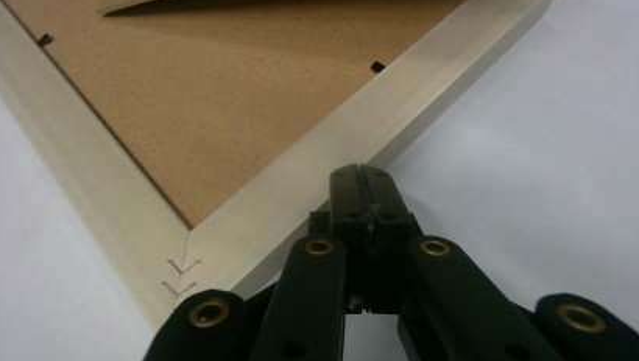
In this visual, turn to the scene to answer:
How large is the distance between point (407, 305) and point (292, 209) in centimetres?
4.6

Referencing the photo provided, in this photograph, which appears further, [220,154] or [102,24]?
[102,24]

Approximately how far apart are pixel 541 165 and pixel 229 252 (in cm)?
13.5

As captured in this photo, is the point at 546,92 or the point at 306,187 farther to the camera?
the point at 546,92

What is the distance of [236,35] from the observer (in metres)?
0.187

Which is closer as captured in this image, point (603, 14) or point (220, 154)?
point (220, 154)

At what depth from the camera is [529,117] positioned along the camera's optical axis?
15.9 centimetres

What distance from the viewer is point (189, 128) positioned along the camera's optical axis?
0.530ft

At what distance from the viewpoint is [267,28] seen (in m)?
0.186

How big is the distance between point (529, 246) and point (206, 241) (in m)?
0.119

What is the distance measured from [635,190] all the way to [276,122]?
0.153 m

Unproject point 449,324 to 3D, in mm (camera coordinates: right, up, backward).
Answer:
(20, -22, -52)

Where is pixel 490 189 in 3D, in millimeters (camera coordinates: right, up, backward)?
(72, -4, -142)

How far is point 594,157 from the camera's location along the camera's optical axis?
0.478 feet

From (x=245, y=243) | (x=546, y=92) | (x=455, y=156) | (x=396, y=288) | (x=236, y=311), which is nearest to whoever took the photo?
(x=236, y=311)

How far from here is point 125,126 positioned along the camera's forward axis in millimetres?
164

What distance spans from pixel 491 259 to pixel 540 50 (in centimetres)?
12.4

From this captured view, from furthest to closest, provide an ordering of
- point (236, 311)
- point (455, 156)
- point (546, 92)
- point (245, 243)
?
1. point (546, 92)
2. point (455, 156)
3. point (245, 243)
4. point (236, 311)

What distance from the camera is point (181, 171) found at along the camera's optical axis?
14.3 centimetres

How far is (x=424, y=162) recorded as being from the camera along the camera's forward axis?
12.7cm

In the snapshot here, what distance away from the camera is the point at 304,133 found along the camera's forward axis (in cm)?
14.4

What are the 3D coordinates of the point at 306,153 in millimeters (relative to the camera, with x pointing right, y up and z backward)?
(-5, 10, -125)

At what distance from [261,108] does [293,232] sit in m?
0.082
